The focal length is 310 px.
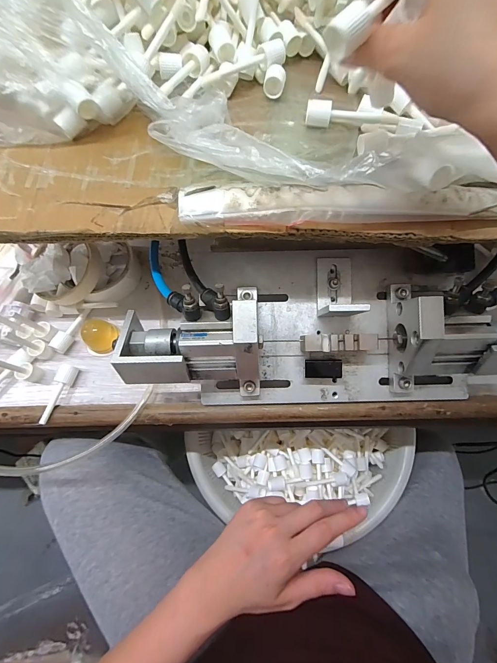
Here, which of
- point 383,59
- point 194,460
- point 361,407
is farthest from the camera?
point 194,460

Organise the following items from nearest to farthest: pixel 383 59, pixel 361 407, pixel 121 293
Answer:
pixel 383 59 < pixel 361 407 < pixel 121 293

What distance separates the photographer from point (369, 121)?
0.265 m

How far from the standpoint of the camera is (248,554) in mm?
257

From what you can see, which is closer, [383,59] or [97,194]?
[383,59]

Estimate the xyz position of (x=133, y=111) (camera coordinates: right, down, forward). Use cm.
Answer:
(-10.4, -20.1, 29.1)

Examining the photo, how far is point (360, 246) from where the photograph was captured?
0.320 metres

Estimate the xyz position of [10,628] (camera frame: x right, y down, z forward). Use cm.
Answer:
(-45.5, 57.1, 61.3)

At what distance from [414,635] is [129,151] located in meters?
0.569

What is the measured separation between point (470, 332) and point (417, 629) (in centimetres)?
34.9

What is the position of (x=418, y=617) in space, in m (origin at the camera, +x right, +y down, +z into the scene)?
(0.198, 0.331, 0.343)

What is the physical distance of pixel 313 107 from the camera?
261 mm

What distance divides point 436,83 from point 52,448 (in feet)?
1.613

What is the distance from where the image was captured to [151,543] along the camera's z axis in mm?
359

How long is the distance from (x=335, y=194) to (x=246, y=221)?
72 millimetres

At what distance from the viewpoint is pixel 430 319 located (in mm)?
247

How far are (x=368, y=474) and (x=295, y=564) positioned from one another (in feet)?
0.998

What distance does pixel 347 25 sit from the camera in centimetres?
16.5

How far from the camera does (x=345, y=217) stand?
0.226 meters

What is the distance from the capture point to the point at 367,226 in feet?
0.768

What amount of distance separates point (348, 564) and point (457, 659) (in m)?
0.134

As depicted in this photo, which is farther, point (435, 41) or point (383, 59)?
point (383, 59)

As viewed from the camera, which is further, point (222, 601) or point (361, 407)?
point (361, 407)
